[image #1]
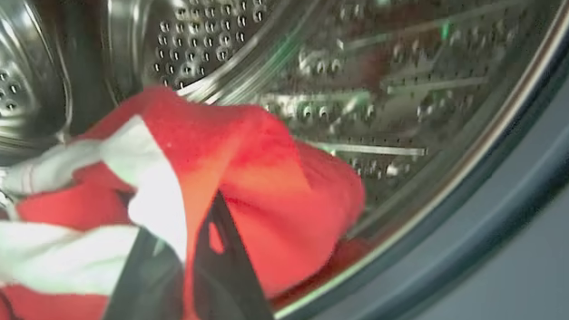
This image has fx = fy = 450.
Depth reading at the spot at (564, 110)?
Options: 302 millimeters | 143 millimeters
143 millimeters

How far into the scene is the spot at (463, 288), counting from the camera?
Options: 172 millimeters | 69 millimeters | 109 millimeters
172 millimeters

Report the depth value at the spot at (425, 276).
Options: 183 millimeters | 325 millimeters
183 millimeters

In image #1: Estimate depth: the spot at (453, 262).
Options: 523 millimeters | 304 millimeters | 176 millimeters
176 millimeters

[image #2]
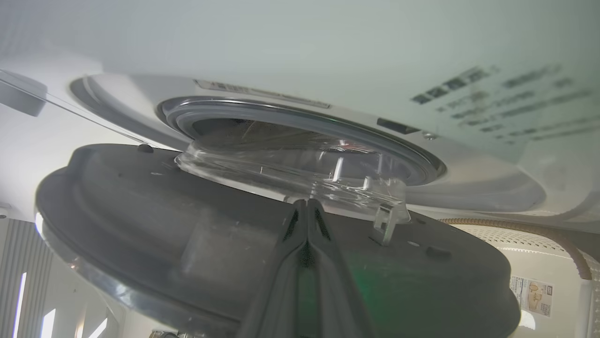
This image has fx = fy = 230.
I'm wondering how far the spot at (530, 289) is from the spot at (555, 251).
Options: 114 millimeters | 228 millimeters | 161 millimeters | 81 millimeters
81 millimeters

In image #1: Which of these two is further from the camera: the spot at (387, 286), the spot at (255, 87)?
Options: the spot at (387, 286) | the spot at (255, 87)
the spot at (255, 87)

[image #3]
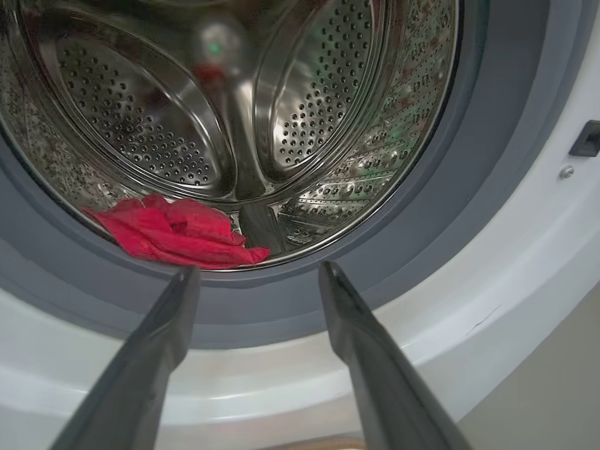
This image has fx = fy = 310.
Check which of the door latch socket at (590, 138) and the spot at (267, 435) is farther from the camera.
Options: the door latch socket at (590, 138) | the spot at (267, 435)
the spot at (267, 435)

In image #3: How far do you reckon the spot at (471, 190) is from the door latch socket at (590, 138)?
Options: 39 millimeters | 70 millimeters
70 millimeters

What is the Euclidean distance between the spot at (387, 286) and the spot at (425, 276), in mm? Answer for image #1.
15 millimeters

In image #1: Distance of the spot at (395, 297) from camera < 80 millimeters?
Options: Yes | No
No

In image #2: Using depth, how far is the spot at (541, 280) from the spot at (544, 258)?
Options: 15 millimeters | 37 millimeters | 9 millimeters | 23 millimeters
37 millimeters

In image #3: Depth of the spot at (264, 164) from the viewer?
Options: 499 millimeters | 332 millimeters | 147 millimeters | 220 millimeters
499 millimeters

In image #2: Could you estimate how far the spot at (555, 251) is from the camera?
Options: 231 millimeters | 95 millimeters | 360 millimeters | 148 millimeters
360 millimeters

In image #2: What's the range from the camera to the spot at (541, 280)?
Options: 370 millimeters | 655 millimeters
370 millimeters

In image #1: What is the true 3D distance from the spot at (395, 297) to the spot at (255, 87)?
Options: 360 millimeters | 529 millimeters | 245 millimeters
245 millimeters

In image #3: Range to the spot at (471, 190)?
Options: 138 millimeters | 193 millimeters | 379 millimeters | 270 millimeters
193 millimeters

